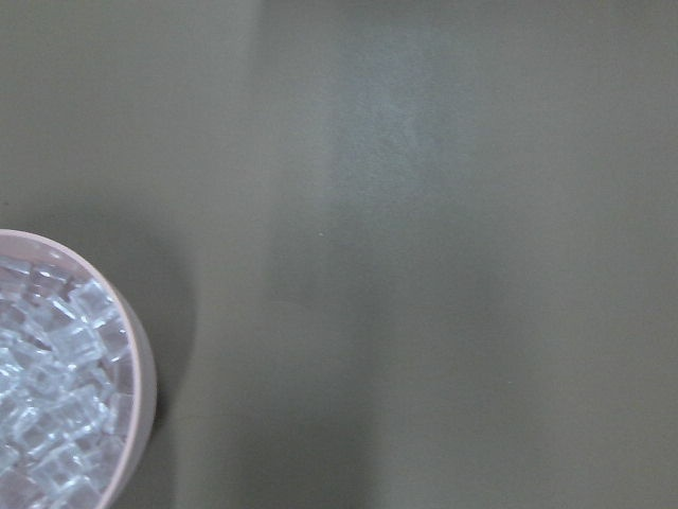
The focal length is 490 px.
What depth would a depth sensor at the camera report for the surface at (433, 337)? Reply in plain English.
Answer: I'd say 0.371 m.
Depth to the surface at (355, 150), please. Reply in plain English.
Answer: 0.417 m from the camera.
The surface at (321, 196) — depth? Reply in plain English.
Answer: Roughly 0.409 m from the viewpoint.
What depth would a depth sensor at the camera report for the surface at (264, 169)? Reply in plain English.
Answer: Close to 0.420 m.
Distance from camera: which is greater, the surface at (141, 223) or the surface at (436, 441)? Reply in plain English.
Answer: I think the surface at (141, 223).
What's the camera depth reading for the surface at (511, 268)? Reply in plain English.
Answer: The depth is 0.379 m.
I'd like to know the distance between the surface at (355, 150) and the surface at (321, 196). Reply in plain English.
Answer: About 0.050 m.
